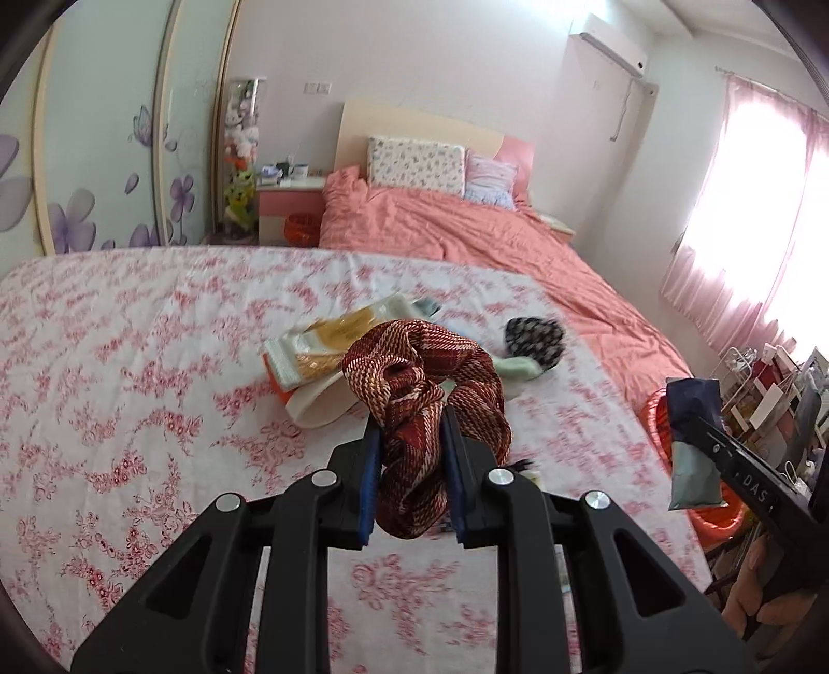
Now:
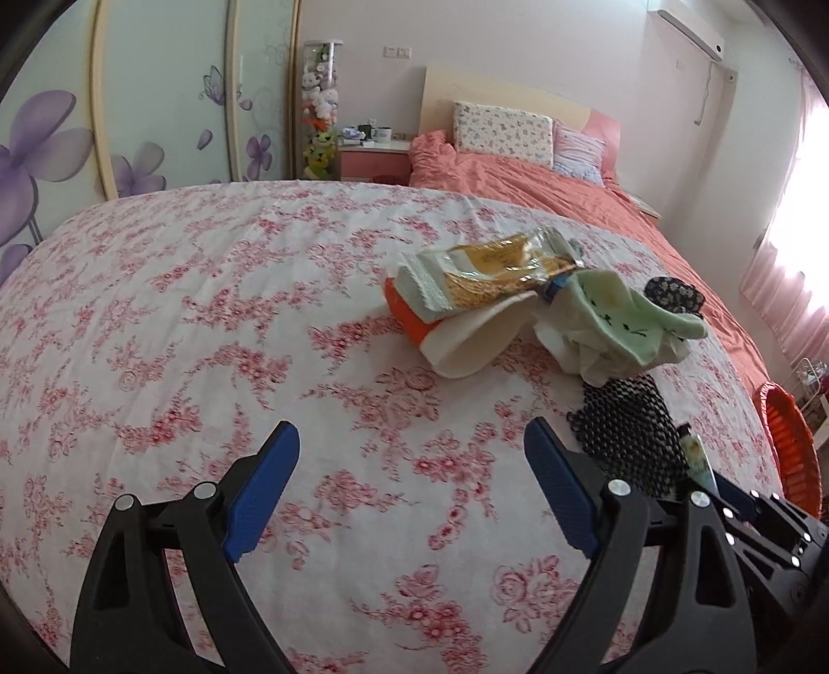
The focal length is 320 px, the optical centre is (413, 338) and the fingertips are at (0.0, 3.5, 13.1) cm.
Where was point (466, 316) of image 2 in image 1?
[313, 385]
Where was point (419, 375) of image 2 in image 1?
[291, 426]
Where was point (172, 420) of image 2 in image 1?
[126, 467]
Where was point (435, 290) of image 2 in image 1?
[288, 368]
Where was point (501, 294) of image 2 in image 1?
[336, 367]
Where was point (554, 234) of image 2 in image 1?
[398, 301]
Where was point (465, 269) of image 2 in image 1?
[315, 346]
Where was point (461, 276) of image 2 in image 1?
[309, 354]
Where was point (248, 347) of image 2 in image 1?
[172, 410]
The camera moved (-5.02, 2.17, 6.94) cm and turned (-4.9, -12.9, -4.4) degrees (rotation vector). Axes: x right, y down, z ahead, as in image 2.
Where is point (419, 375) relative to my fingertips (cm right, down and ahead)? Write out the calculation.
In image 1: (291, 426)
Lens distortion: too large to triangulate
Estimated depth ≈ 18.8 cm
Right of the camera = (x − centre x) × depth ÷ focal length = (419 − 413) × 18.8 ÷ 320 = 0.4 cm
Down from the camera = (y − centre y) × depth ÷ focal length = (375 − 338) × 18.8 ÷ 320 = 2.2 cm
Offset = (right, down, depth) − fingertips = (0.4, 2.2, 18.8) − (0.0, 3.5, 13.1) = (0.4, -1.3, 5.7) cm
Would closing now pinch that exact spot? no
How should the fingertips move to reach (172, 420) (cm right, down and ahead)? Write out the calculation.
In image 1: (126, 467)
Lens distortion: too large to triangulate
Estimated depth ≈ 14.0 cm
Right of the camera ≈ -13.7 cm
Down from the camera ≈ 4.7 cm
Offset = (right, down, depth) − fingertips = (-13.7, 4.7, 14.0) − (0.0, 3.5, 13.1) = (-13.7, 1.2, 0.9) cm
Would closing now pinch that exact spot? no
